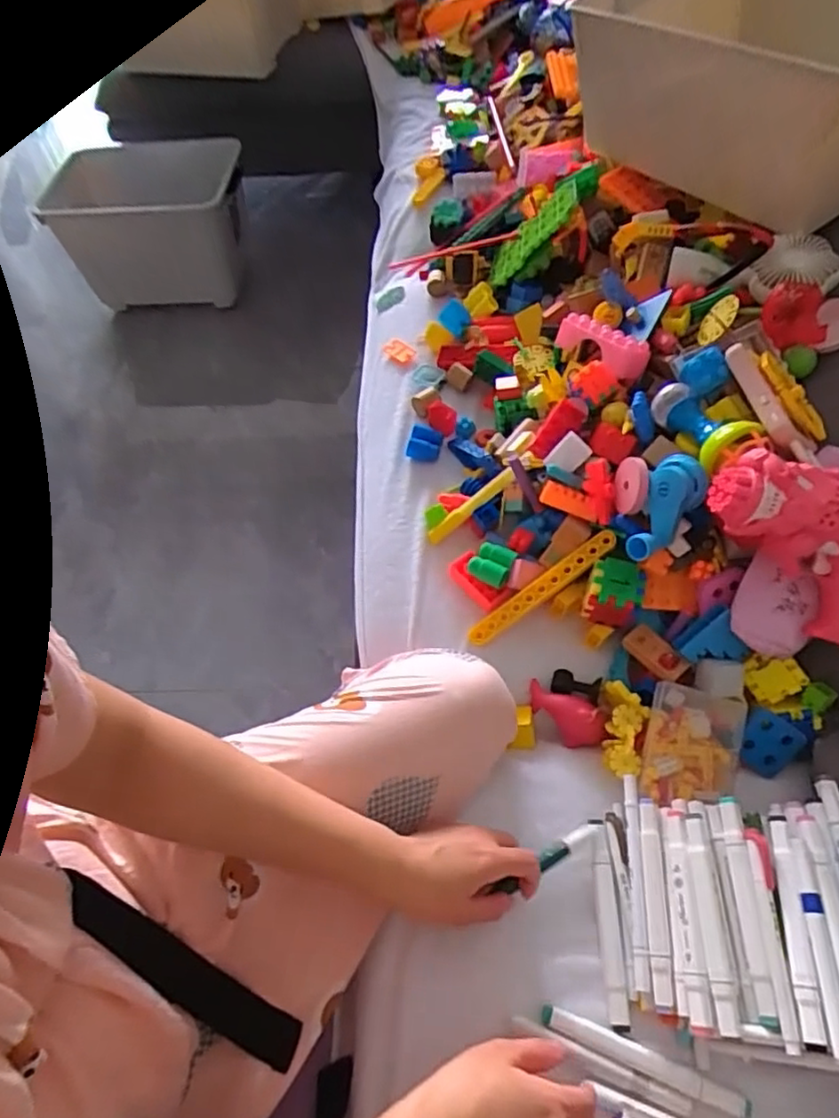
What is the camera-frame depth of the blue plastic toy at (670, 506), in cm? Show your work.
Edges: (679, 453), (643, 561)
Actual size parallel to the image plane: about 10.8 cm
Size in pixels = sqrt((679 - 643)^2 + (561 - 453)^2) = 114 px
Focal length: about 630 px
Depth = focal length * actual size / size in pixels = 630 * 10.8 / 114 = 59.7 cm
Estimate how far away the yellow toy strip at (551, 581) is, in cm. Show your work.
Edges: (469, 645), (616, 534)
Actual size parallel to the image plane: about 18.9 cm
Size in pixels = sqrt((616 - 469)^2 + (645 - 534)^2) = 184 px
Depth = focal length * actual size / size in pixels = 630 * 18.9 / 184 = 64.7 cm
